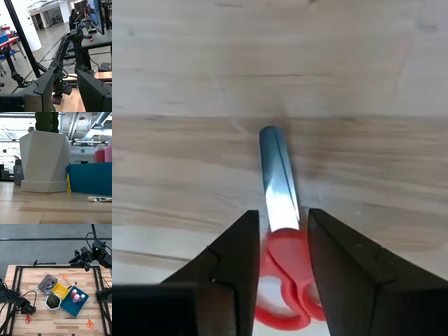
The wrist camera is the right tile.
| depth at the shut blade located at <274, 177> (centimeters) | 11.0 |
| depth at the point at <259, 59> (centimeters) | 9.1 |
| depth to the point at <155, 240> (centimeters) | 14.5 |
| camera-to-point at <259, 128> distance (centimeters) | 10.5 |
| sensor-to-point at <262, 140> distance (centimeters) | 10.5 |
| straight-line distance the point at <423, 42> to the shut blade located at <274, 177> (centimeters) | 6.1 |
| the point at <342, 299> range from camera (centimeters) | 7.4 |
| range to the point at <423, 42> (centimeters) | 8.7 |
